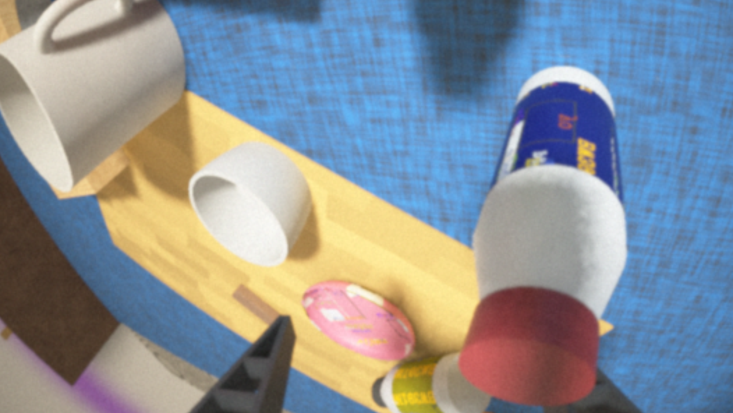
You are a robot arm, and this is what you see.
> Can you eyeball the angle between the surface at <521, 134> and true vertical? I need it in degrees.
0°.
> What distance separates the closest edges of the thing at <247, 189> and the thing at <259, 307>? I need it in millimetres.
127 millimeters.
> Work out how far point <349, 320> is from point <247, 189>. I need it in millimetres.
166 millimeters.
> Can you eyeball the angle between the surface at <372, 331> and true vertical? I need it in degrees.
90°.
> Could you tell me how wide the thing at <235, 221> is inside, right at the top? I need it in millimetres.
69 millimeters.
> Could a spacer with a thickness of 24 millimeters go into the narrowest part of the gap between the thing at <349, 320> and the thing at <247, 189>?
Yes.
